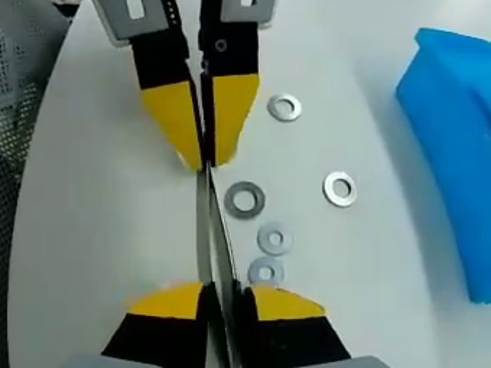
Q: Looking at the picture, what's the actual width of the washer @ (244,186)?
A: 1.9 centimeters
Q: please estimate depth for the washer @ (244,186)
[A] 14.7 centimeters [B] 6.7 centimeters
A: [A]
